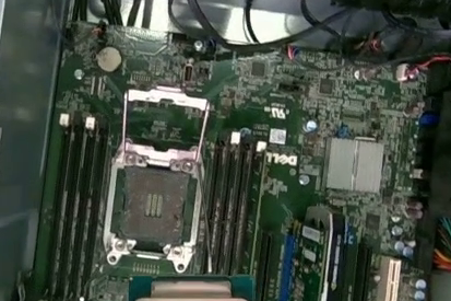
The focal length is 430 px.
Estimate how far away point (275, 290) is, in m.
0.356
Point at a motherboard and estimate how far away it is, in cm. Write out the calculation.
Position in the image: (201, 159)
Opposite edges: (44, 197), (415, 234)
Apparent size = sqrt((415 - 44)^2 + (234 - 197)^2) = 373 px
Physical size: about 30.8 cm
Depth = focal length * physical size / apparent size = 430 * 30.8 / 373 = 35.5 cm
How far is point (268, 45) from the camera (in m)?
0.351
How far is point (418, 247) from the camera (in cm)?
35.0
